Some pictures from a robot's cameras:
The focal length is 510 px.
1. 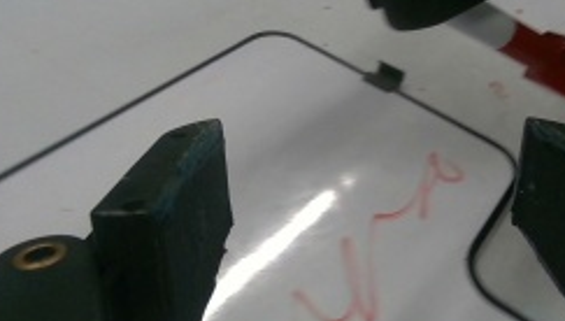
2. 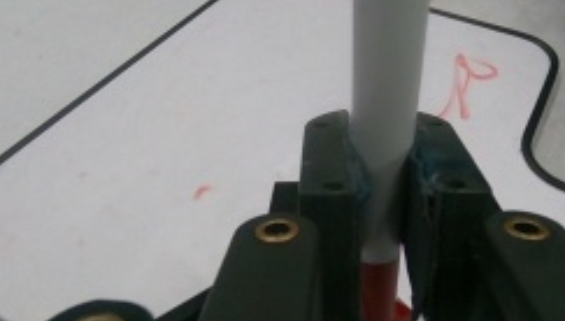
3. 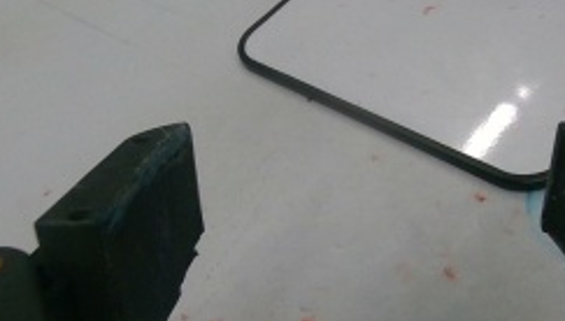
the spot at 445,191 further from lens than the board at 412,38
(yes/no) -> no
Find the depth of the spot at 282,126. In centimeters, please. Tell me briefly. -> 20.8 centimeters or so.
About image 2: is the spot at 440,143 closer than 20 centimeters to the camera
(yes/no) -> yes
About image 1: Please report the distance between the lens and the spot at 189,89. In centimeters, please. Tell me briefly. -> 25.2 centimeters or so.
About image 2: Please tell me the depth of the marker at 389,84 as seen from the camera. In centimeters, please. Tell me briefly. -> Approximately 8.4 centimeters.
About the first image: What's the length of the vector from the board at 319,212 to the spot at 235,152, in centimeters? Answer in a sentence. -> I get 4.7 centimeters.
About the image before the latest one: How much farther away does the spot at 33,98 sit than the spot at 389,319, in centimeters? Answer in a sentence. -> The spot at 33,98 is 11.8 centimeters farther back.
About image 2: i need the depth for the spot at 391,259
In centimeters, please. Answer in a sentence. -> That's 9.7 centimeters.
